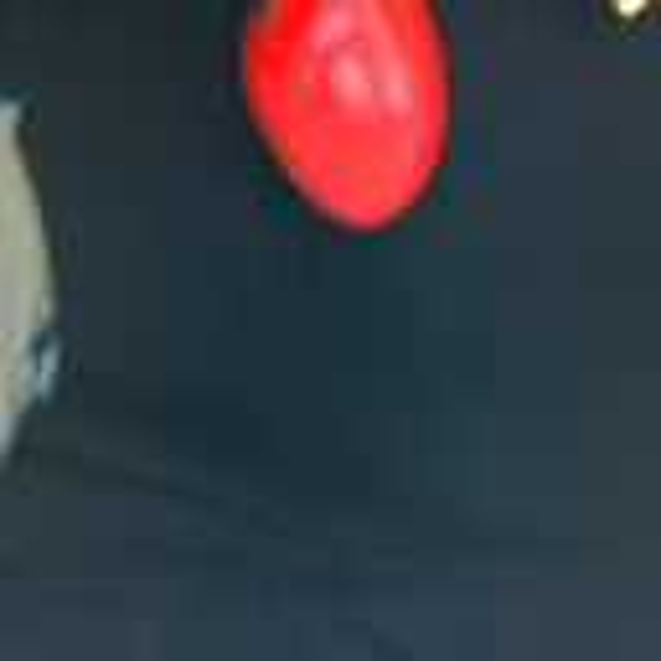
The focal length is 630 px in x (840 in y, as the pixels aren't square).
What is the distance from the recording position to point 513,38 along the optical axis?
0.588 ft

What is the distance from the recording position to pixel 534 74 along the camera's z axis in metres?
0.183

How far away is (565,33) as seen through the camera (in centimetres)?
17.8

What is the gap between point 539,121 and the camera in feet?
0.618

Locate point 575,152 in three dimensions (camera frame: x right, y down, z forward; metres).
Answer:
(0.074, -0.042, 0.192)

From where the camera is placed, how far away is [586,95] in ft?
0.607

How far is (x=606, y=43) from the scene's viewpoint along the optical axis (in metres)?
0.179

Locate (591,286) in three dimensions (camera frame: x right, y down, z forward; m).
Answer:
(0.087, -0.012, 0.210)

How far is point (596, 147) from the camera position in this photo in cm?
19.1

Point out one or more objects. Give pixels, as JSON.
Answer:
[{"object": "tomato", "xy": [343, 105]}]

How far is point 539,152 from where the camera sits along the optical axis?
0.631ft
